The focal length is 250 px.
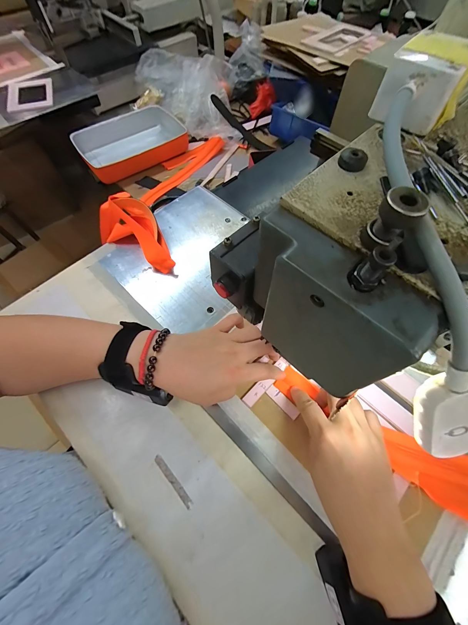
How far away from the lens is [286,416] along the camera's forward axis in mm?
310

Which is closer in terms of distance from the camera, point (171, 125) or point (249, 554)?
point (249, 554)

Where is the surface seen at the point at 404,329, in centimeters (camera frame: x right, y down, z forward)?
(7.4, 0.7, 11.0)

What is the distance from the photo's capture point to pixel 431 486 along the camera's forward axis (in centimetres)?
26.7

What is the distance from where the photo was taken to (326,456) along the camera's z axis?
229 millimetres

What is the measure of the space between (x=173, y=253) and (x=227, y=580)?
41.9 centimetres

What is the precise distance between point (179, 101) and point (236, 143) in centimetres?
19.5

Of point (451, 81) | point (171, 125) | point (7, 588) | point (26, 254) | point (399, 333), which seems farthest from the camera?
point (26, 254)

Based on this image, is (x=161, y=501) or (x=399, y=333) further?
(x=161, y=501)

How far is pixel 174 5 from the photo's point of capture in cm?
83.5

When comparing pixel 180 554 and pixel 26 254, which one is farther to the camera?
pixel 26 254

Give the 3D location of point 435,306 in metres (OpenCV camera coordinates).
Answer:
(0.090, -0.003, 0.113)

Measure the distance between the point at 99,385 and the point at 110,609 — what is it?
204mm

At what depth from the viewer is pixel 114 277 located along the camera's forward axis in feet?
1.283

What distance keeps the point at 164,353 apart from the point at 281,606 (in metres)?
0.265

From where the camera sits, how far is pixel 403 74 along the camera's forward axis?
152mm

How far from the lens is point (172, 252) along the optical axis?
43.1cm

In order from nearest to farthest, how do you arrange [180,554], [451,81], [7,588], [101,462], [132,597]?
[451,81] → [7,588] → [132,597] → [180,554] → [101,462]

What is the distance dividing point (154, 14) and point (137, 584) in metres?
1.356

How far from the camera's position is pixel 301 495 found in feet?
0.887

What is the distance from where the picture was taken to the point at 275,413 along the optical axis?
31.1 centimetres

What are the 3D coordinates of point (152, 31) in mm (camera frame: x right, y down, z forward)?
(-281, -972, 874)

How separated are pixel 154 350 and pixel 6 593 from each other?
0.182m
